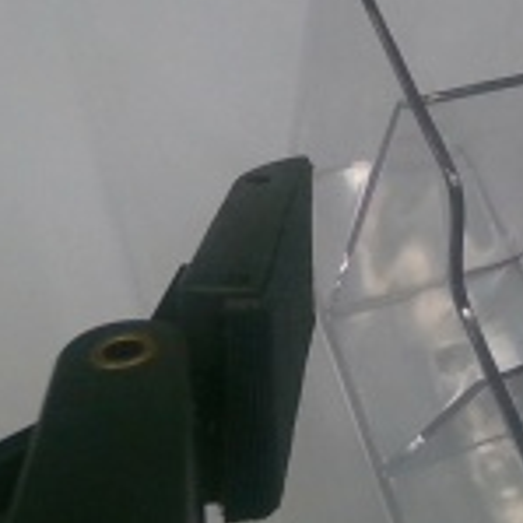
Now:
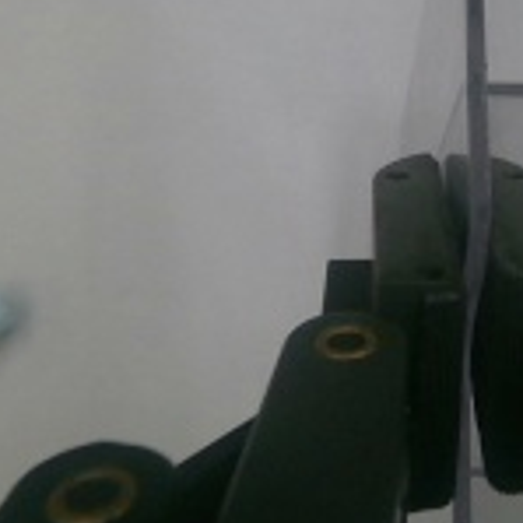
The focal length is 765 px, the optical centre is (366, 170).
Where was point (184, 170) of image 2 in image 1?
out of view
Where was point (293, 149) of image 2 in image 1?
[47, 238]
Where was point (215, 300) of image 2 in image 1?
out of view
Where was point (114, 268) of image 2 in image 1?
out of view
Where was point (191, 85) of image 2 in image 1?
out of view
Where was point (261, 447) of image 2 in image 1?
on the gripper
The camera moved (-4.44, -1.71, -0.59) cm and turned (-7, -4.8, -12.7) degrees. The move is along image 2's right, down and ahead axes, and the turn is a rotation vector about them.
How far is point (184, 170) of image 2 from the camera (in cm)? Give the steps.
In image 1: out of view, so can't triangulate
Depth by eye: about 19.7 cm
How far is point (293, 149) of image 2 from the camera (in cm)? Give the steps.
In image 1: (47, 238)
Lens distortion: small
With the camera's turn undone = (47, 238) rotated by (7, 4.8, 12.7) degrees = (122, 82)
Shift in x = 122 - 293 = -171 px
Pixels from centre = 122 - 366 = -244 px
Depth = (focal length * move right - pixels from centre * move ahead) / shift = (765 * (-4.44) - (-244) * (-0.59)) / (-171) = (-3396.6 - 143.96) / (-171) = -3540.56 / (-171) = 20.7 cm
